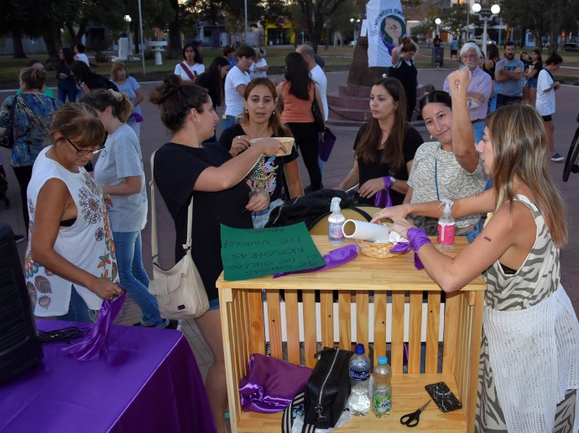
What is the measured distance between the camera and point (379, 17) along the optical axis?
12.2m

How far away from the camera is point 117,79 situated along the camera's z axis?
374 inches

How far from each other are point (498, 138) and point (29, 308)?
184 cm

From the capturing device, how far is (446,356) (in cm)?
282

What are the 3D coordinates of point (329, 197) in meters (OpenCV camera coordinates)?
(0.23, -0.11, 3.19)

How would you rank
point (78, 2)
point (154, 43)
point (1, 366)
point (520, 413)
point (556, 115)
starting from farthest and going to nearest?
1. point (154, 43)
2. point (78, 2)
3. point (556, 115)
4. point (520, 413)
5. point (1, 366)

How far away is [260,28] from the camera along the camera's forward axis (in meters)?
55.7

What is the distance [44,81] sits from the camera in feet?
19.4

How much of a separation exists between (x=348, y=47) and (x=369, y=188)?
2859 inches

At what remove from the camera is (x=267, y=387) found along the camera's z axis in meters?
2.64

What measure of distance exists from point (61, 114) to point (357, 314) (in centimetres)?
183

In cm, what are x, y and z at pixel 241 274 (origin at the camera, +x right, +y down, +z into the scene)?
(-20, 24, 229)

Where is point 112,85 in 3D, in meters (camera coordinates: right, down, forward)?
(-2.77, -2.06, 8.59)

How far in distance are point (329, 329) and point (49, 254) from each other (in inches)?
57.1

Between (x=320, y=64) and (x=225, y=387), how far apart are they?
835cm

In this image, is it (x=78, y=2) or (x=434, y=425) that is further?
(x=78, y=2)

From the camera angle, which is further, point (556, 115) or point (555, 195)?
point (556, 115)

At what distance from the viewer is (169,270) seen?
2.76 metres

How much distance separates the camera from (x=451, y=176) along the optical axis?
325cm

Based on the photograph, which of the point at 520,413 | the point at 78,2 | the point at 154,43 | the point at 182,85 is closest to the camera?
the point at 520,413

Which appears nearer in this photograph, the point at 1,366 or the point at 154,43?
the point at 1,366

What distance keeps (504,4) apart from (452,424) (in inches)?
2428

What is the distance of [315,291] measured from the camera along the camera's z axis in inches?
122
